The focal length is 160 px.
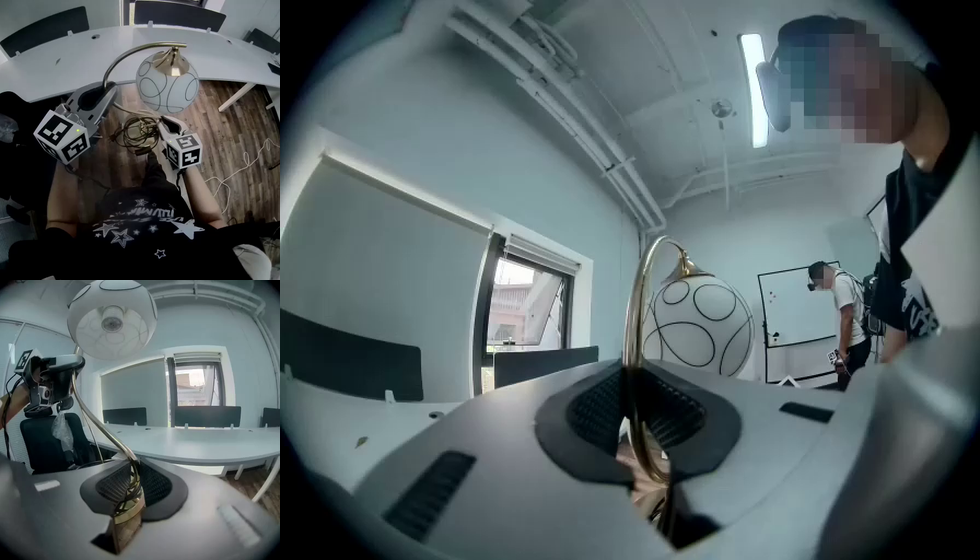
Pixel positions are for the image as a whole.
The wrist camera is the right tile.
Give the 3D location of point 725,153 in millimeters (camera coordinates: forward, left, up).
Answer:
(1345, -998, 1334)

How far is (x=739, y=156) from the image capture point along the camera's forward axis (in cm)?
137.3

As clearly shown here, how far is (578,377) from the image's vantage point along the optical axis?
0.252 ft

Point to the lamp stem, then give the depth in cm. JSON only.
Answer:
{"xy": [633, 319], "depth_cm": 10.0}

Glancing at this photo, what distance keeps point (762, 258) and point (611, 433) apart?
8.161ft

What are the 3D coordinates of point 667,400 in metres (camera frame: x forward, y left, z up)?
(0.071, -0.019, -0.060)

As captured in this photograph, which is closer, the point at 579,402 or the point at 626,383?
the point at 579,402

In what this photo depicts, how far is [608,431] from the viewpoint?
74 mm

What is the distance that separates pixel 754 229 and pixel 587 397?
2628mm

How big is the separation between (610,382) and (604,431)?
0.029 m

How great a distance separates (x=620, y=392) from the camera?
0.288 feet

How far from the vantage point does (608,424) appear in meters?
0.075

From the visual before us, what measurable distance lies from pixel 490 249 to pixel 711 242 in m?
2.366

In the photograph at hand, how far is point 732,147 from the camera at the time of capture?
1297 millimetres

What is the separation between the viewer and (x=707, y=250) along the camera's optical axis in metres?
2.096

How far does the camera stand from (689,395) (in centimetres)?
6.1

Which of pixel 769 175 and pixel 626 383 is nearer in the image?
pixel 626 383

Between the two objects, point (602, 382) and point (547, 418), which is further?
point (602, 382)
